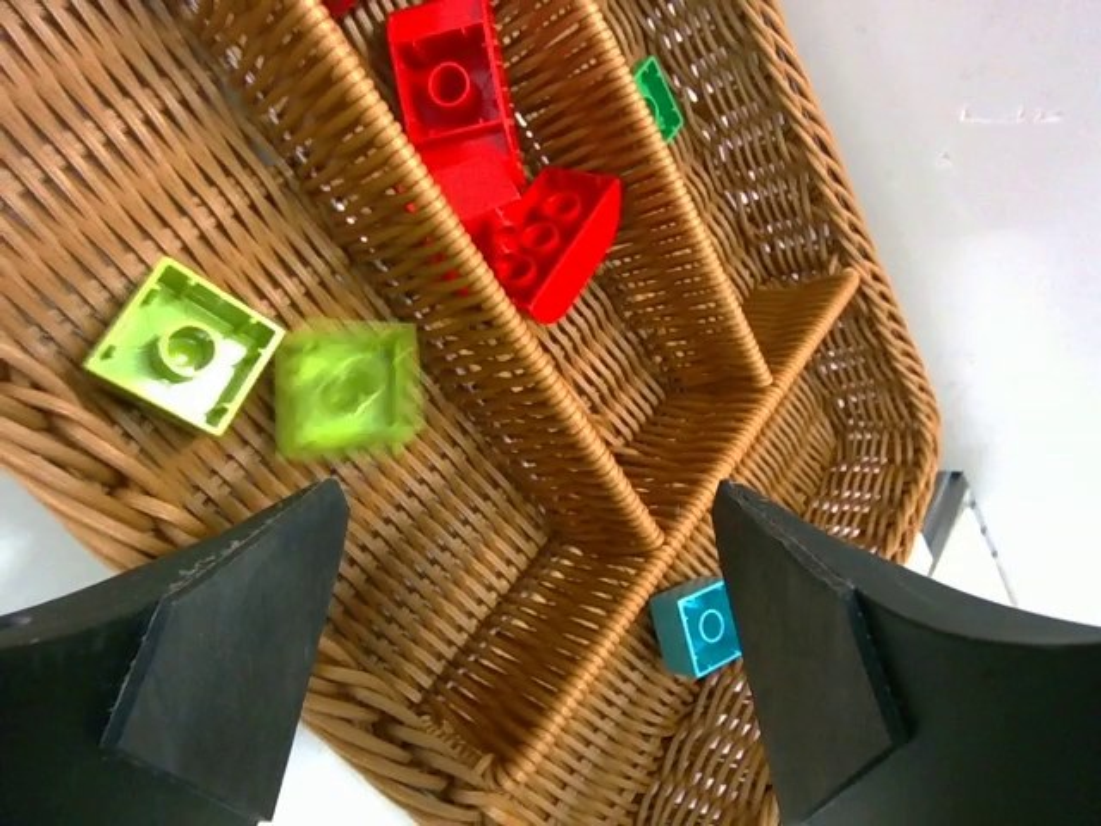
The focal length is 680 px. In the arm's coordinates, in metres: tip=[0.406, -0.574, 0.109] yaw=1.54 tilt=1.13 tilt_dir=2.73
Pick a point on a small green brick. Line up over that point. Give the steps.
Small green brick: at (184, 348)
Where the gripper would land: (374, 498)
Error right in the image ≈ -0.060 m
Error up in the image ≈ 0.036 m
Image right, in the arm's axes = (cos(yaw), sin(yaw)) = (cos(1.54), sin(1.54)) = (0.031, 1.000)
Image up, in the arm's axes = (-sin(yaw), cos(yaw)) = (-1.000, 0.031)
Move = error right × image right + error up × image up = -0.060 × (0.031, 1.000) + 0.036 × (-1.000, 0.031) = (-0.038, -0.059) m
Goal = tip + move = (0.406, -0.574) + (-0.038, -0.059) = (0.368, -0.633) m
Length of the move = √((-0.038)² + (-0.059)²) = 0.070 m
Lined up before moving (within 0.02 m)? 0.070 ≥ 0.02, so no
